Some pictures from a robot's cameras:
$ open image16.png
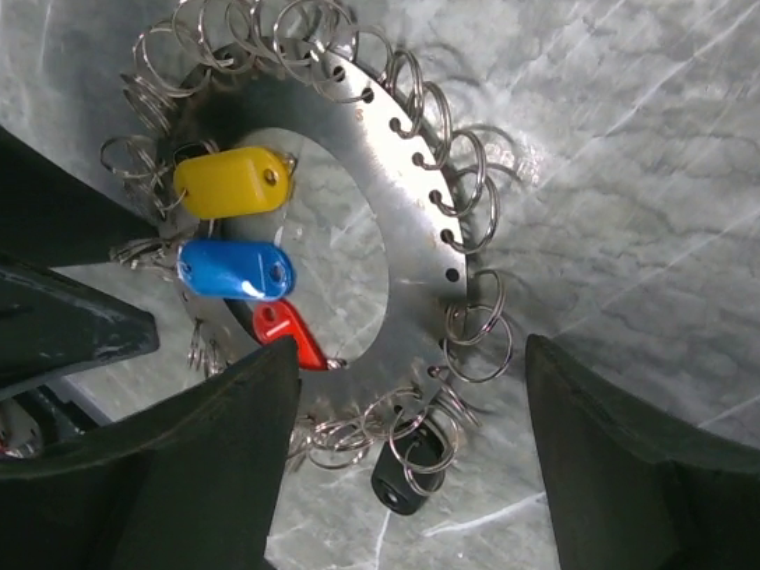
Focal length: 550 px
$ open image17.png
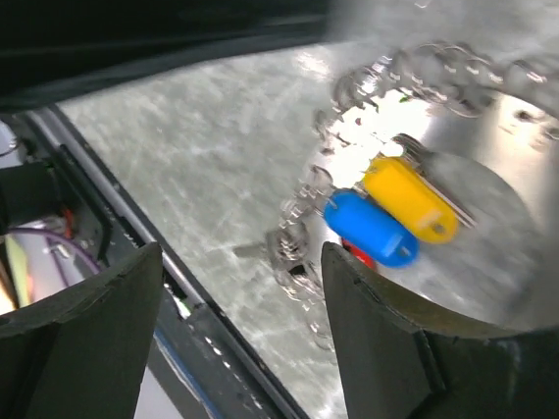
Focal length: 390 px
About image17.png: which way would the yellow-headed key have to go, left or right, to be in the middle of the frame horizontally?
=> left
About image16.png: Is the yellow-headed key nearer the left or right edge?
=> left
